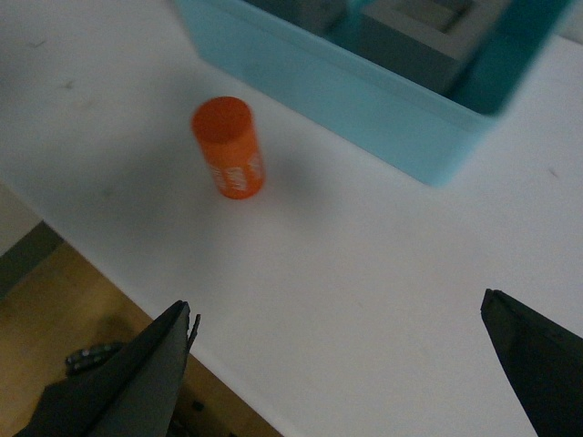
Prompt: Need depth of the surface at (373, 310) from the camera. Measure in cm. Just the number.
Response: 28.1

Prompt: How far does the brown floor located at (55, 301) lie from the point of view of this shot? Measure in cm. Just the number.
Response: 111.1

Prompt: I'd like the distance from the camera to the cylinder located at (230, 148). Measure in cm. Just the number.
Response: 25.7

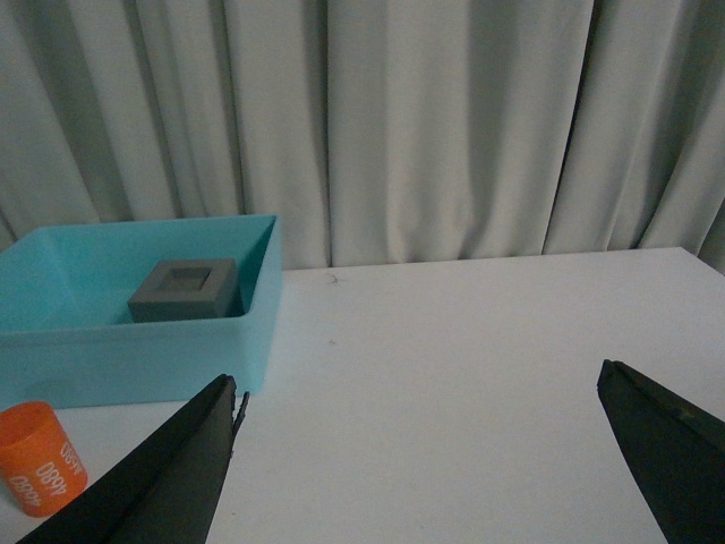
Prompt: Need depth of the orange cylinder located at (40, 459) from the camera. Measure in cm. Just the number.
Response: 32.9

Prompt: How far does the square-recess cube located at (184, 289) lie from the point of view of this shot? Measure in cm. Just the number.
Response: 48.2

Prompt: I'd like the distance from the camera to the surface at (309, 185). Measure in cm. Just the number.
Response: 61.7

